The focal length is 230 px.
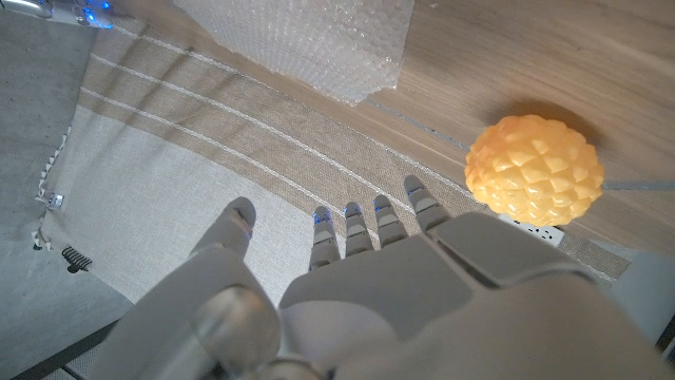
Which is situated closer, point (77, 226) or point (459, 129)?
point (459, 129)

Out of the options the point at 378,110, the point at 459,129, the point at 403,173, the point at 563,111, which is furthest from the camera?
the point at 403,173

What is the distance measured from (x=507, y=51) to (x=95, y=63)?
1.159 metres

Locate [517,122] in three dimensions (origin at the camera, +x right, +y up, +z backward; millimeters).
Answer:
(159, 58, -201)

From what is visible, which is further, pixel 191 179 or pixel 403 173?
pixel 191 179

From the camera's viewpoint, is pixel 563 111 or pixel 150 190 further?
pixel 150 190

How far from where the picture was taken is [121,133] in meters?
0.797

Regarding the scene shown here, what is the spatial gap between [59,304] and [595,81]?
1.799 metres

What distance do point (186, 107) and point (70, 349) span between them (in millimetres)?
1434

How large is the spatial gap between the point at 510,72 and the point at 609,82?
5.4 centimetres

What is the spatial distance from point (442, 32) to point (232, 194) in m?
0.703

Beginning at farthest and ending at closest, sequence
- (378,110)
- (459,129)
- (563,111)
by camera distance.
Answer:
(378,110)
(459,129)
(563,111)

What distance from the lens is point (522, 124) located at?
19.7cm

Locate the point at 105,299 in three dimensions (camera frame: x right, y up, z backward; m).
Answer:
(-1.284, -0.538, -1.331)

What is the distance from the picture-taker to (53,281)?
1.023 m

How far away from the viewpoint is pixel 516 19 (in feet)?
0.459

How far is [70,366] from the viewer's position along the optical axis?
1.180 m

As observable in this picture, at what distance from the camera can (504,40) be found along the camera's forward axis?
15.7 cm

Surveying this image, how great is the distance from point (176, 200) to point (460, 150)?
83.1 cm

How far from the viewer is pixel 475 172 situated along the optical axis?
8.74 inches

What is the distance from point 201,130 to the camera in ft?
2.467

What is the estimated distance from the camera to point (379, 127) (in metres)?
0.520

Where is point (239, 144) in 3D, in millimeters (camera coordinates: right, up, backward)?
(-289, 149, -733)
